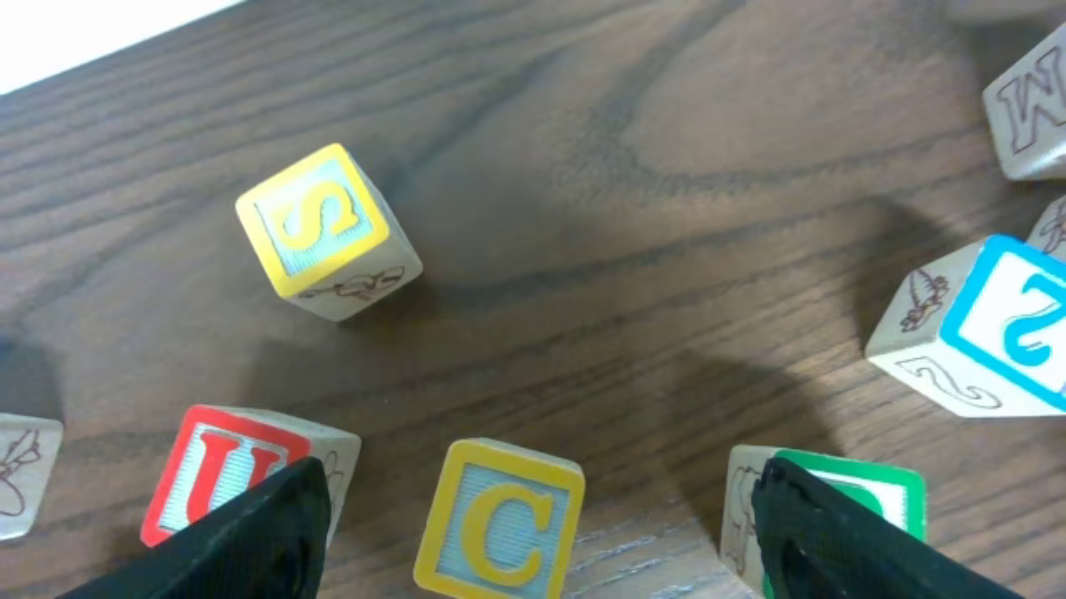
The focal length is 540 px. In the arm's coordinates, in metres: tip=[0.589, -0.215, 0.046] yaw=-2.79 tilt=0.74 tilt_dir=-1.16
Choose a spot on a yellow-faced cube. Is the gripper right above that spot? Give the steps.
Yellow-faced cube: at (502, 526)
Spot straight below the gripper: (536, 487)
Gap right in the picture ≈ -0.006 m
Gap up in the picture ≈ -0.008 m
Picture right, in the arm's axes = (cos(yaw), sin(yaw)) = (cos(-2.79), sin(-2.79)) = (-0.939, -0.344)
Picture up, in the arm's axes = (-sin(yaw), cos(yaw)) = (0.344, -0.939)
Move = gap right · picture right + gap up · picture up = -0.006 · (-0.939, -0.344) + (-0.008) · (0.344, -0.939) = (0.003, 0.010) m
Target = tip + move = (0.589, -0.215) + (0.003, 0.010) = (0.592, -0.205) m
Length of the move = √(0.003² + 0.010²) = 0.010 m
Lined up (within 0.02 m)? 0.010 < 0.02, so yes
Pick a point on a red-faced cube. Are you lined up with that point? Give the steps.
Red-faced cube: at (239, 443)
Spot straight below the gripper: (536, 487)
Gap right in the picture ≈ -0.064 m
Gap up in the picture ≈ 0.008 m
Picture right, in the arm's axes = (cos(yaw), sin(yaw)) = (cos(-2.79), sin(-2.79)) = (-0.939, -0.344)
Picture up, in the arm's axes = (-sin(yaw), cos(yaw)) = (0.344, -0.939)
Move = gap right · picture right + gap up · picture up = -0.064 · (-0.939, -0.344) + 0.008 · (0.344, -0.939) = (0.063, 0.015) m
Target = tip + move = (0.589, -0.215) + (0.063, 0.015) = (0.652, -0.200) m
Length of the move = √(0.063² + 0.015²) = 0.065 m
Lined up (within 0.02 m)? 0.065 ≥ 0.02, so no
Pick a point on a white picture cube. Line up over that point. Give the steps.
White picture cube: at (968, 340)
Spot straight below the gripper: (536, 487)
Gap right in the picture ≈ 0.091 m
Gap up in the picture ≈ 0.030 m
Picture right, in the arm's axes = (cos(yaw), sin(yaw)) = (cos(-2.79), sin(-2.79)) = (-0.939, -0.344)
Picture up, in the arm's axes = (-sin(yaw), cos(yaw)) = (0.344, -0.939)
Move = gap right · picture right + gap up · picture up = 0.091 · (-0.939, -0.344) + 0.030 · (0.344, -0.939) = (-0.075, -0.059) m
Target = tip + move = (0.589, -0.215) + (-0.075, -0.059) = (0.514, -0.274) m
Length of the move = √((-0.075)² + (-0.059)²) = 0.095 m
Lined up already (within 0.02 m)? 0.095 ≥ 0.02, so no
